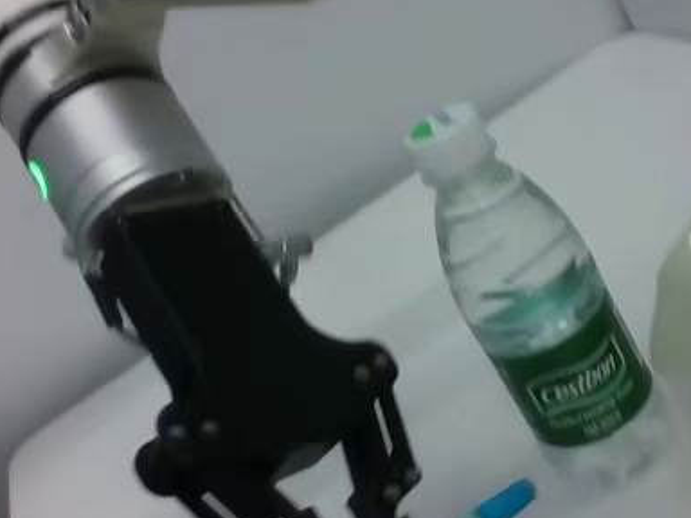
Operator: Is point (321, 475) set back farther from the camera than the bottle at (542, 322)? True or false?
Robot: true
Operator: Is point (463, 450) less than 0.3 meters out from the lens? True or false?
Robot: false
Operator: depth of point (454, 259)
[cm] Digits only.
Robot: 44.0
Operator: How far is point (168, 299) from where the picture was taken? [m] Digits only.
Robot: 0.349
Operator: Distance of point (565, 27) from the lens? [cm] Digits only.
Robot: 89.5
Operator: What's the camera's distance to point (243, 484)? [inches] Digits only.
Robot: 13.8
